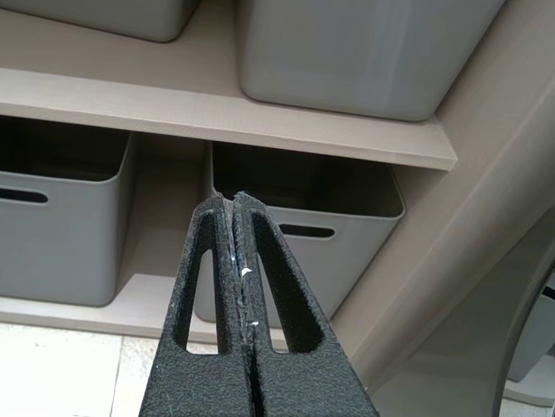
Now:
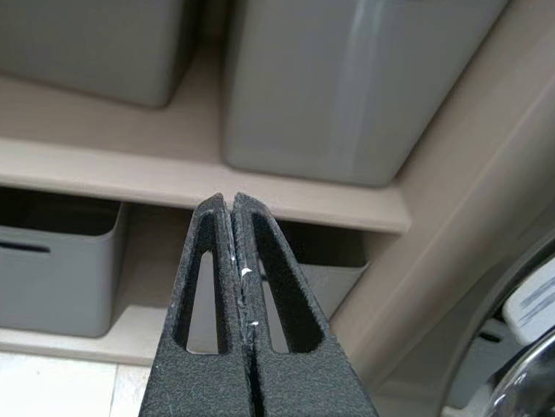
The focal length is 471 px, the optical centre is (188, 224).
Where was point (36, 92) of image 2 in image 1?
[31, 24]
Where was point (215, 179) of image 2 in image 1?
[234, 111]
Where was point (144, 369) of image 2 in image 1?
[151, 342]
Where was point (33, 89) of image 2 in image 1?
[28, 20]
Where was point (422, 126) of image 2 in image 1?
[472, 41]
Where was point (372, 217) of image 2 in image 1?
[412, 153]
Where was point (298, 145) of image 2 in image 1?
[329, 68]
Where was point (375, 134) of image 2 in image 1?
[418, 52]
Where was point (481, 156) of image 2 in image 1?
[551, 62]
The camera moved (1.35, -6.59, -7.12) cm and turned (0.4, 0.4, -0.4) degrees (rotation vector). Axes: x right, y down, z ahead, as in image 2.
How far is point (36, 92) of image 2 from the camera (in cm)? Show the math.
Match in image 1: (31, 24)
Lens distortion: small
Corrected for the turn = (31, 24) rotated by (-0.4, -0.4, 0.4) degrees = (29, 26)
Parallax in y = 26 − 92 = -66 px
Pixels from centre = 26 − 224 = -198 px
Depth = (focal length × move down − pixels from centre × move ahead) / parallax = (471 × (-6.59) − (-198) × (-7.12)) / (-66) = (-3103.89 − 1409.76) / (-66) = -4513.65 / (-66) = 68.4 cm
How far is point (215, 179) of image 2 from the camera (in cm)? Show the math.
Match in image 1: (234, 111)
Lens distortion: small
Corrected for the turn = (234, 111) rotated by (-0.4, -0.4, 0.4) degrees = (231, 115)
Parallax in y = 115 − 179 = -64 px
Pixels from centre = 115 − 224 = -109 px
Depth = (focal length × move down − pixels from centre × move ahead) / parallax = (471 × (-6.59) − (-109) × (-7.12)) / (-64) = (-3103.89 − 776.08) / (-64) = -3879.97 / (-64) = 60.6 cm
